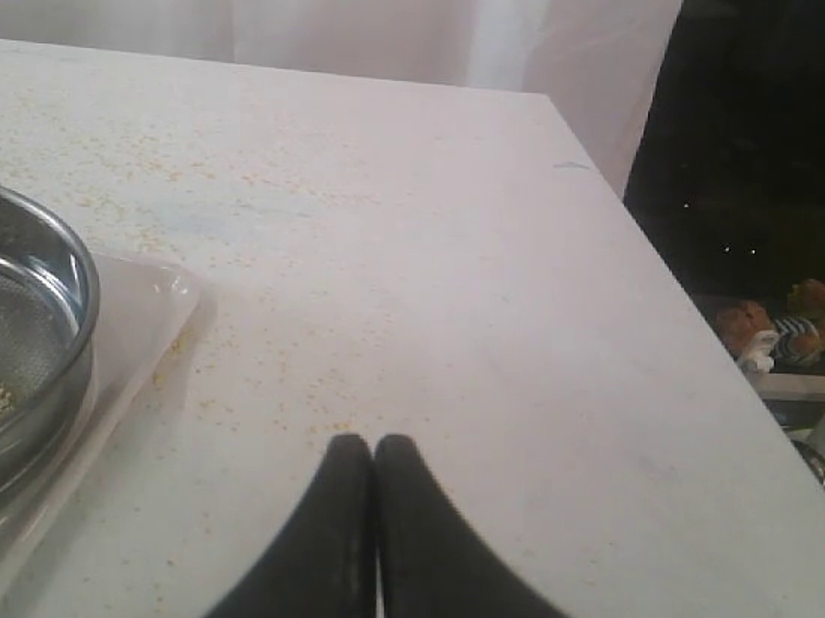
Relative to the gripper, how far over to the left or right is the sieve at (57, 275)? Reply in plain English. The horizontal offset in the image from the tool tip to the sieve at (57, 275) is 0.148 metres left.
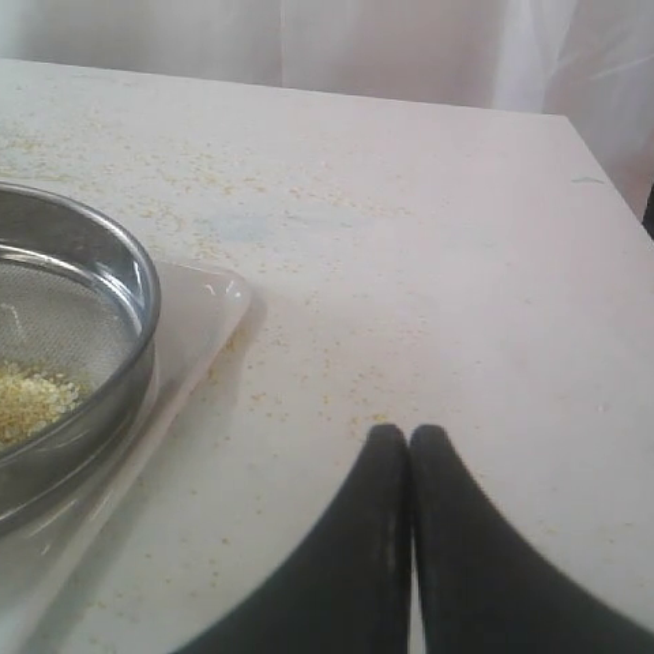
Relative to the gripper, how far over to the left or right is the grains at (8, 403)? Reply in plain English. The horizontal offset in the image from the tool tip to the grains at (8, 403) is 0.178 metres left.
